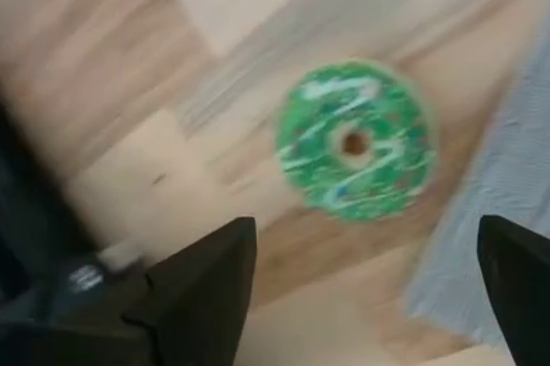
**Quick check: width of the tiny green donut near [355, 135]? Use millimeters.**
50 mm

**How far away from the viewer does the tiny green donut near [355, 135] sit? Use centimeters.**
13.8 cm

